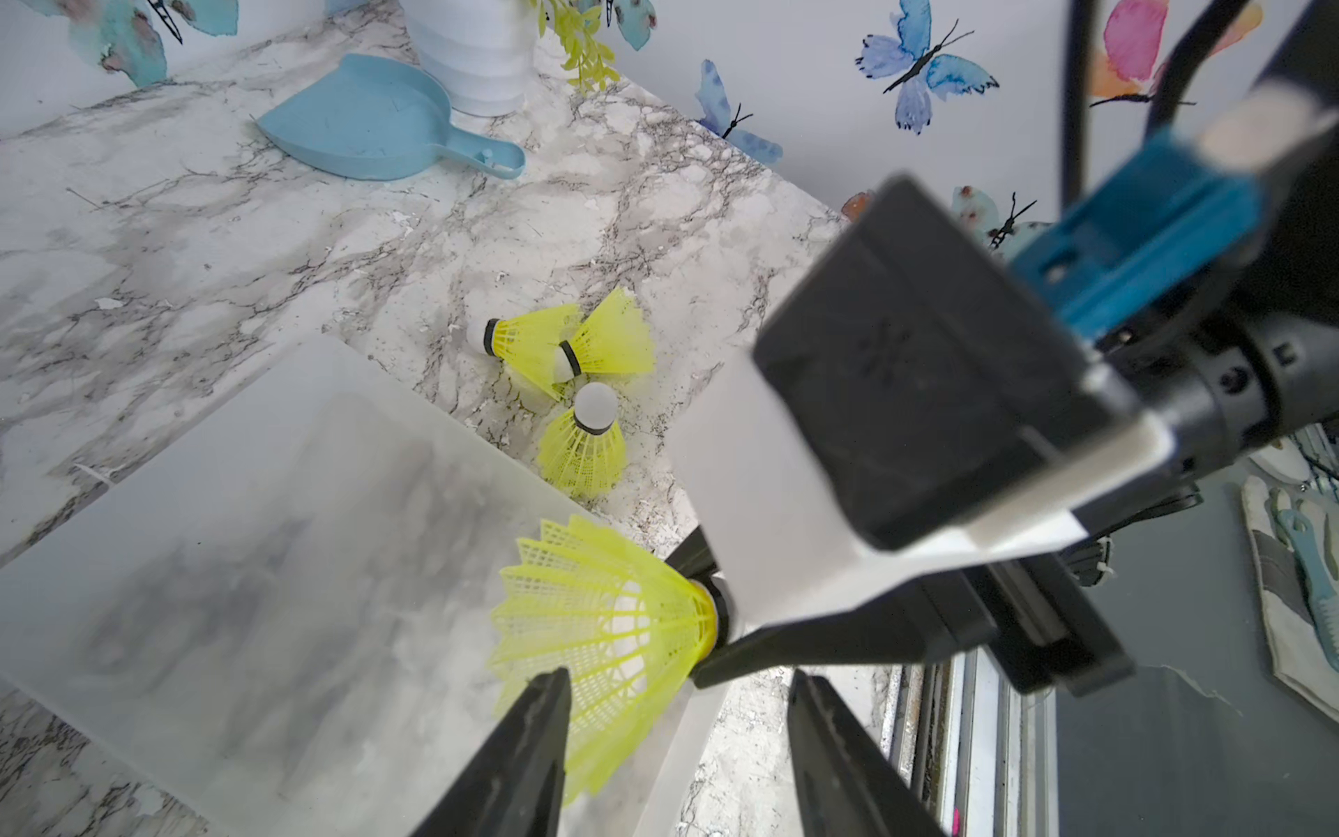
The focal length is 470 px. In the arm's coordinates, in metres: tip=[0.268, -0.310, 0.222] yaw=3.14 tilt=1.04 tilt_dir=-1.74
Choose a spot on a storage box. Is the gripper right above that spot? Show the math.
Storage box: pixel (219, 543)
Going straight down, the gripper lands at: (576, 718)
Error right in the picture ≈ -0.198 m
Error up in the picture ≈ 0.076 m
Picture right, in the arm's axes = (cos(yaw), sin(yaw)) = (cos(3.14), sin(3.14)) = (-1.000, 0.002)
Picture up, in the arm's axes = (-sin(yaw), cos(yaw)) = (-0.002, -1.000)
Move = error right · picture right + error up · picture up = -0.198 · (-1.000, 0.002) + 0.076 · (-0.002, -1.000) = (0.198, -0.076) m
New position = tip + move = (0.268, -0.310) + (0.198, -0.076) = (0.466, -0.386) m
Length of the move = √(0.198² + (-0.076)²) = 0.212 m
Lined up (within 0.02 m)? 0.212 ≥ 0.02, so no
